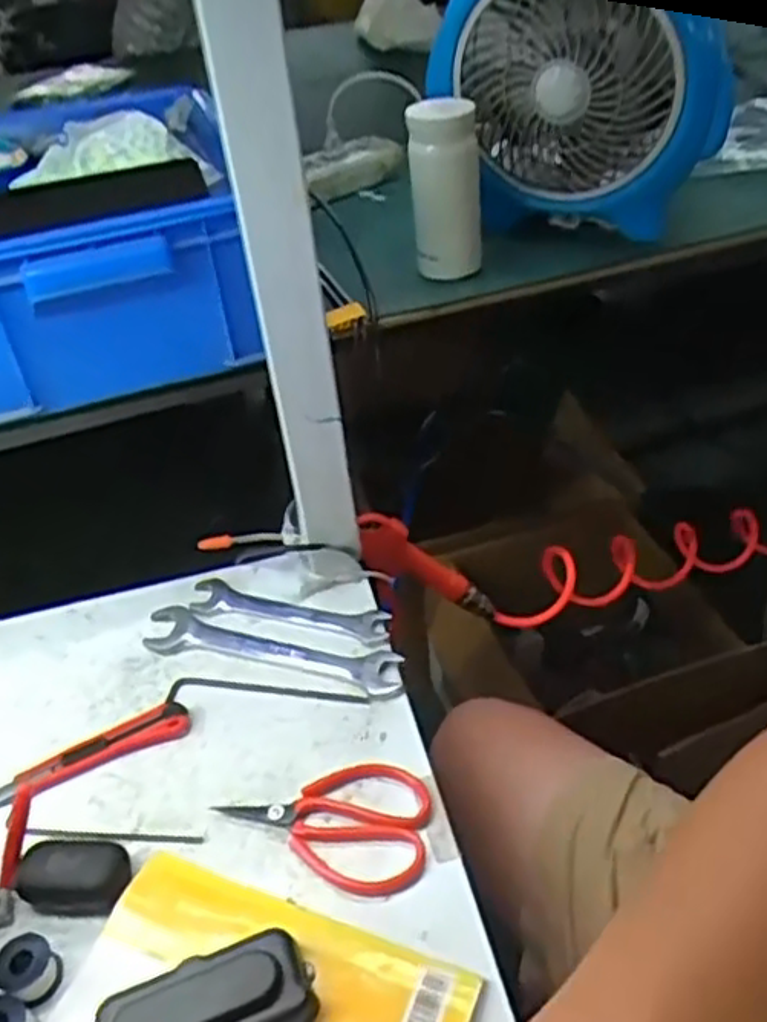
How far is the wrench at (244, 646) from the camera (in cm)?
64.1
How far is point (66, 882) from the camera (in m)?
0.504
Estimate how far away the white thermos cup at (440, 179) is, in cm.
76.0
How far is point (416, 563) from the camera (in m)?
0.771
